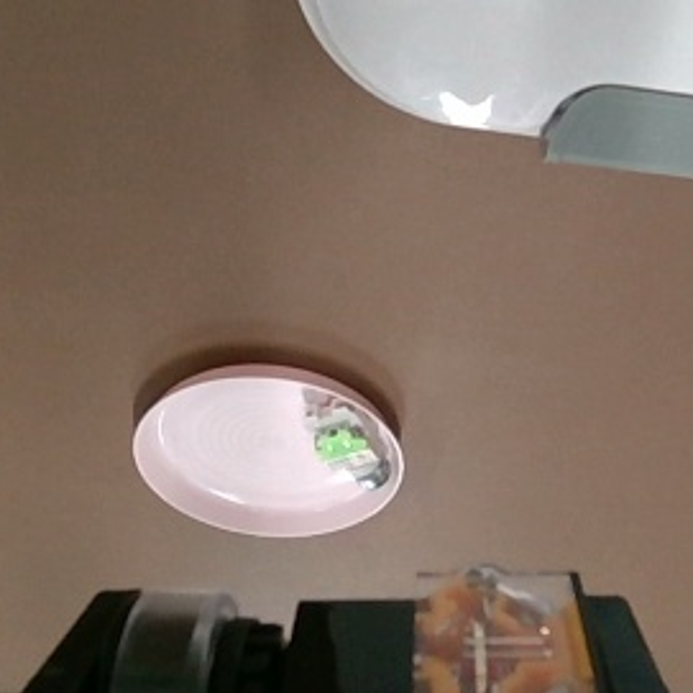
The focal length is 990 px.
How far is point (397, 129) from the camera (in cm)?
50.0
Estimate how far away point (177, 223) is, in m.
0.547
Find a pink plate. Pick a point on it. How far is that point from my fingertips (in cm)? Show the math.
Where the fingertips would meet: at (360, 672), depth ≈ 16.4 cm
Pink plate: at (264, 451), depth ≈ 68.4 cm
Ahead = object depth - fingertip depth = 68.4 - 16.4 = 52.0 cm
Right of the fingertips ≈ -9.9 cm
Down from the fingertips ≈ 4.4 cm
Straight-line distance = √(ahead² + right² + down²) = √(52.0² + (-9.9)² + 4.4²) = 53.1 cm
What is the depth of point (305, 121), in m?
0.497
